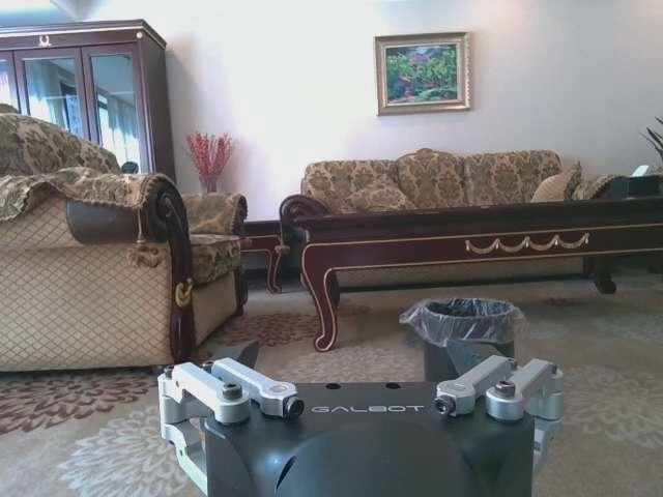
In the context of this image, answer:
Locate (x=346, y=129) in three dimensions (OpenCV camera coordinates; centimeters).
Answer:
(11.3, -107.0, 350.6)

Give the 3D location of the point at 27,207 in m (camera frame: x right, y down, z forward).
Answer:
(-0.864, -0.133, 1.145)

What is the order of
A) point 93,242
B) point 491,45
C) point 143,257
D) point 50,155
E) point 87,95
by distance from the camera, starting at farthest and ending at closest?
point 491,45 > point 87,95 > point 50,155 > point 93,242 > point 143,257

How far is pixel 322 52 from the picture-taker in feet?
11.296

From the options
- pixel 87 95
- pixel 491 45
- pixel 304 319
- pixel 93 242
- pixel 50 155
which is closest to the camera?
pixel 93 242

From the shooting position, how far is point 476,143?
11.487 ft

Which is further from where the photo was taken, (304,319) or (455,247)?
(304,319)

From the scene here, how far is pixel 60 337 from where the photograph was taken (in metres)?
1.322

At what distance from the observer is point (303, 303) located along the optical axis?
2415mm

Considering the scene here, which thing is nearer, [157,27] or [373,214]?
[373,214]

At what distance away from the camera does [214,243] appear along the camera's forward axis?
5.336 feet

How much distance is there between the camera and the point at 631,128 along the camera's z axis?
3.460 metres

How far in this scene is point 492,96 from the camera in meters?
3.461

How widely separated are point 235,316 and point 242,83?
222.8cm

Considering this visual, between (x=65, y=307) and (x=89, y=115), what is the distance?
242.1cm

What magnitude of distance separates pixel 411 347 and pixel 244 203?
122.9 cm

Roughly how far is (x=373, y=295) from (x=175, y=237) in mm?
1453

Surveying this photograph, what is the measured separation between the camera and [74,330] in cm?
132.1

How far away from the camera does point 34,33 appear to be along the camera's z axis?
302.9 centimetres

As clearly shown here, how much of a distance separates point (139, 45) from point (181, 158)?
0.906 metres

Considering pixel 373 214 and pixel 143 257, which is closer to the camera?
pixel 143 257

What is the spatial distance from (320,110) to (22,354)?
2819 millimetres

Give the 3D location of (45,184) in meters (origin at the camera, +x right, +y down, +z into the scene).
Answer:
(-0.806, -0.195, 1.134)
